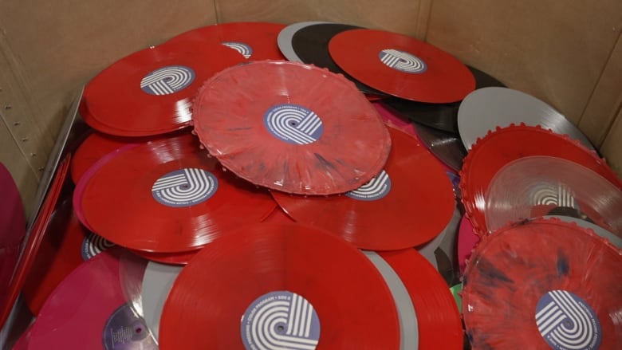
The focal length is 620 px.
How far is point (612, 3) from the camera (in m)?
1.056
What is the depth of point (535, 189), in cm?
105.2
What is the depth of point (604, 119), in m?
1.122
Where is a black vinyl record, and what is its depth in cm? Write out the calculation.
Position in the image: (440, 110)
Edges: (408, 118), (504, 84)
Size in pixels = sqrt((504 - 408)**2 + (118 - 84)**2) = 102 px
Real size ~ 18.9 cm
Distance = focal length * real size / size in pixels = 620 * 18.9 / 102 = 114.9 cm
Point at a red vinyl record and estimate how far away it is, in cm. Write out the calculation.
Position in the image: (291, 127)
Edges: (195, 102), (388, 151)
Size in pixels = sqrt((388 - 195)**2 + (151 - 102)**2) = 199 px
Real size ~ 32.6 cm
Distance = focal length * real size / size in pixels = 620 * 32.6 / 199 = 101.6 cm
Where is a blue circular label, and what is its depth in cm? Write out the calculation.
Position in the image: (185, 187)
Edges: (151, 193), (218, 182)
Size in pixels = sqrt((218 - 151)**2 + (193 - 182)**2) = 68 px
Real size ~ 10.4 cm
Distance = focal length * real size / size in pixels = 620 * 10.4 / 68 = 94.8 cm
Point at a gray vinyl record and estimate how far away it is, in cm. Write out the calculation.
Position in the image: (509, 112)
Edges: (458, 109), (588, 139)
Size in pixels = sqrt((588 - 458)**2 + (139 - 109)**2) = 133 px
Real size ~ 25.0 cm
Distance = focal length * real size / size in pixels = 620 * 25.0 / 133 = 116.5 cm
